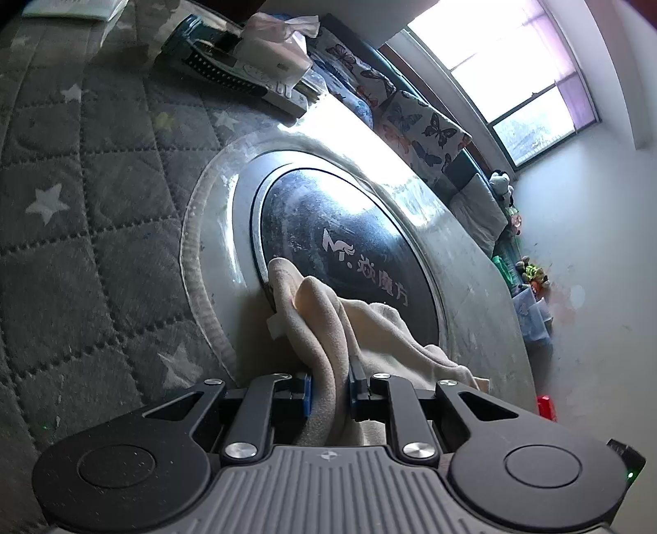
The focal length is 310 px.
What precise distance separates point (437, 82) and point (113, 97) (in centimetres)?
280.5

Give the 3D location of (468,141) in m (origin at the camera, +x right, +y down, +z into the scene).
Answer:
(0.978, -1.049, 1.828)

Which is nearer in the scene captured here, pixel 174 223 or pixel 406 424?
pixel 406 424

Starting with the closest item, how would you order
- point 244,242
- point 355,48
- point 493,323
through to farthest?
point 244,242, point 493,323, point 355,48

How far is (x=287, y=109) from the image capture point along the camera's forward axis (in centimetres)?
29.4

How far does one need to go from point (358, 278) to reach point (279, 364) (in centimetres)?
12.0

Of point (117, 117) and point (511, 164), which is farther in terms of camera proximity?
point (511, 164)

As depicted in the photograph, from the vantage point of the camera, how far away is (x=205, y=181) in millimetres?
182

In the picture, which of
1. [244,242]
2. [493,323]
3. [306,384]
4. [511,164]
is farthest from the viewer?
[511,164]

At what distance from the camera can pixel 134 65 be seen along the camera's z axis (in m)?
0.17

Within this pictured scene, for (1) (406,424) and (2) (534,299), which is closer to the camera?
(1) (406,424)

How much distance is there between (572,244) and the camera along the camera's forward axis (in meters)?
2.05

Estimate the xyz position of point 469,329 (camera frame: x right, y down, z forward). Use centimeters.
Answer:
(19.7, 5.7, 39.9)

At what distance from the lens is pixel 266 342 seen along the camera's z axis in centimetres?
16.5

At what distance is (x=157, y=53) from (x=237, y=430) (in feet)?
1.07

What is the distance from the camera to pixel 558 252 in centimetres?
214.9

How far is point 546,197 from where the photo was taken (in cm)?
242.0

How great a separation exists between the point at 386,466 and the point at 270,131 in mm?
289

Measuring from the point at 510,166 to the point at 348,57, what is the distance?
90.39 inches

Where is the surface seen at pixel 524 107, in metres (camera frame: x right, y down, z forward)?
(2.010, -1.875, 2.261)

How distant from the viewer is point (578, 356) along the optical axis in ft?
5.49

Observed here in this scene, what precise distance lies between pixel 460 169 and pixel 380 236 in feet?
7.02

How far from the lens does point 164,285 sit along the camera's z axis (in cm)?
13.5
